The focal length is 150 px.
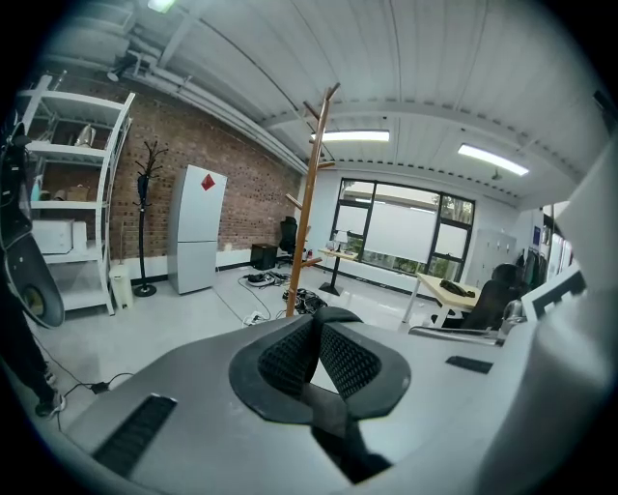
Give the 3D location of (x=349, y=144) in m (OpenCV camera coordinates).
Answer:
(0.745, -2.050, 2.526)

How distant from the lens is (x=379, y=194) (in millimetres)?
3319

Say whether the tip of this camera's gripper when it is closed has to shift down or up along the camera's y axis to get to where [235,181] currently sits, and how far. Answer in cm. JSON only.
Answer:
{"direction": "up", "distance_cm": 118.4}

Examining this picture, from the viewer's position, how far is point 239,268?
2664 millimetres

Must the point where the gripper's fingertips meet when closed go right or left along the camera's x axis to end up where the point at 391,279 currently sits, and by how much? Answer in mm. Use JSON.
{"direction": "right", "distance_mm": 1844}

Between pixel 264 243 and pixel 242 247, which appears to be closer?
pixel 242 247

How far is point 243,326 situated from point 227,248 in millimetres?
1653

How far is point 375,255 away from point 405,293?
3.760 feet

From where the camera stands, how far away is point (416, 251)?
301.0cm

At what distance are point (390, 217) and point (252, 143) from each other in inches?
132.91

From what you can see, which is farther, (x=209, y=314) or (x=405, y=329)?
(x=405, y=329)

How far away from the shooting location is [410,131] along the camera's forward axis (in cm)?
163.2

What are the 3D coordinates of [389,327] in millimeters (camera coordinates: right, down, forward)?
(1013, 1052, 1630)

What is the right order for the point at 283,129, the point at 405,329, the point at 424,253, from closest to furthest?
the point at 405,329 < the point at 283,129 < the point at 424,253

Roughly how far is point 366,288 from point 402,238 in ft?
4.886

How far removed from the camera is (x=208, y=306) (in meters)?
1.346

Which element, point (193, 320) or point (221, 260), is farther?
point (221, 260)

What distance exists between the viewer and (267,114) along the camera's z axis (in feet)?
6.271

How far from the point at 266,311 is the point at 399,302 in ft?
7.848

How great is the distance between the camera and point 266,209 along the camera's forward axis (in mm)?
3081

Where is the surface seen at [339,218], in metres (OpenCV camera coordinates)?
(0.732, -0.739, 3.794)

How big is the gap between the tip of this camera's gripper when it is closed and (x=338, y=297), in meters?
2.382

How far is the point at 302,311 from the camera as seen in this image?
1.645 meters

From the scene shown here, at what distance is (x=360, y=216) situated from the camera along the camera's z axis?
11.670 ft

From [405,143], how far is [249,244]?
351.8cm

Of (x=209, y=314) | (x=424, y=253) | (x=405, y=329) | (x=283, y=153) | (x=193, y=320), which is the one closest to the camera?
(x=193, y=320)

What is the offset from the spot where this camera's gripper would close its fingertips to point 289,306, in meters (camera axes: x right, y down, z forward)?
(-0.100, 0.191, 0.453)
